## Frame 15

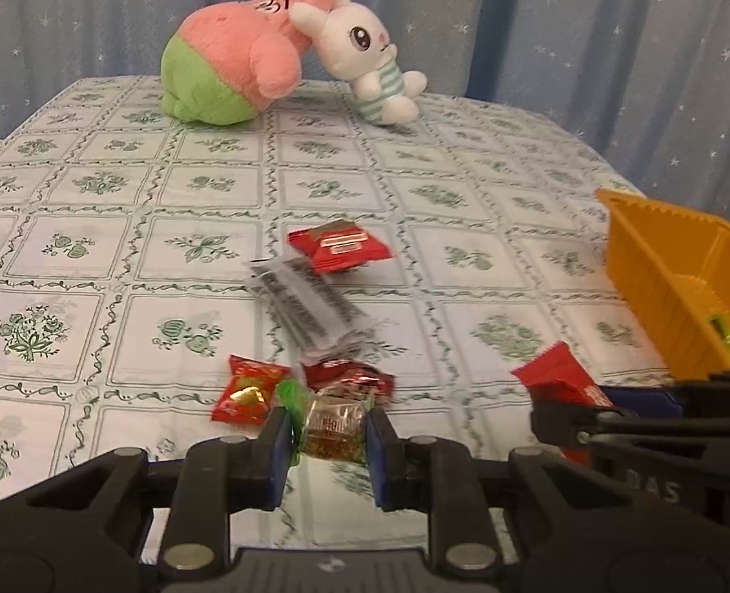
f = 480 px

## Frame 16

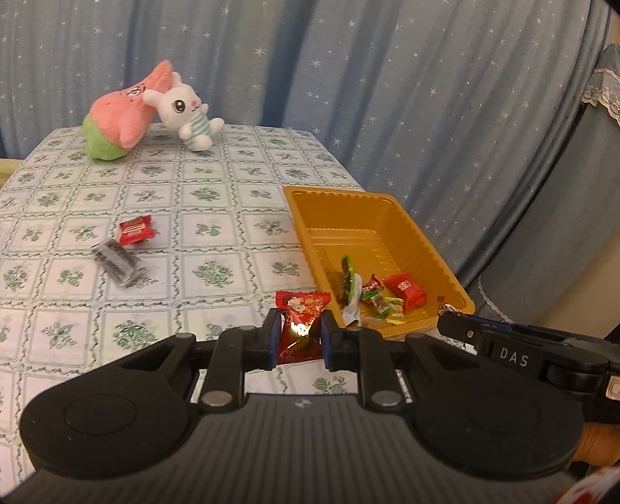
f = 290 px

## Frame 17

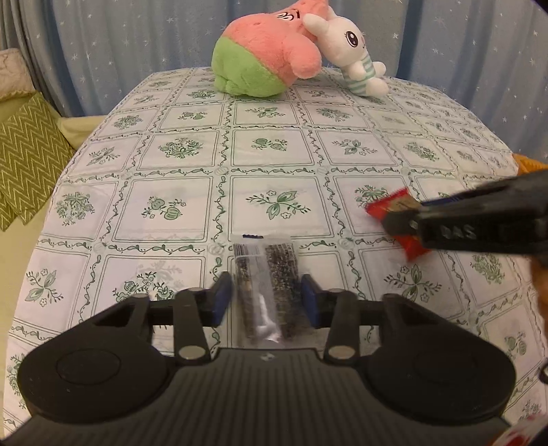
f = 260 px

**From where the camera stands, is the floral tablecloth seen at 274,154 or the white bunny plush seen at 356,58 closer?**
the floral tablecloth

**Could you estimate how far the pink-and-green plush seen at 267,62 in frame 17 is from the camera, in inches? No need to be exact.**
around 12 in

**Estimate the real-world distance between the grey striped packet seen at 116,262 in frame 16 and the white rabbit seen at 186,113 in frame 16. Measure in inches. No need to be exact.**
around 14 in

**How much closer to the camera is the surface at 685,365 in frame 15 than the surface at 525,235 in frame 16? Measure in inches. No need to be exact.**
26 in

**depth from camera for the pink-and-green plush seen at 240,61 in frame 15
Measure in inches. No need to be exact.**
around 17 in

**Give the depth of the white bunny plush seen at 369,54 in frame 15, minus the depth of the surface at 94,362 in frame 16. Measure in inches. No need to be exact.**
11 in

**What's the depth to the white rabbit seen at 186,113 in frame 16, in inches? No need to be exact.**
around 20 in

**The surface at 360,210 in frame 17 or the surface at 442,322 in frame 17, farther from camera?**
the surface at 360,210 in frame 17

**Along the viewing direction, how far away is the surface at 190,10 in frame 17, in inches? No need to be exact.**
around 21 in

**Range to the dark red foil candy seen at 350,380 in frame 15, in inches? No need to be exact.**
around 9 in

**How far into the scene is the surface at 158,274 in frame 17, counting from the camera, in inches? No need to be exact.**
around 7 in

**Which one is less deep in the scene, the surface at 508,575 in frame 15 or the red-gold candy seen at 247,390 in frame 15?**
the surface at 508,575 in frame 15

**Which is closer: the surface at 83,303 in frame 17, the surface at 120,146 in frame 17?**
the surface at 83,303 in frame 17

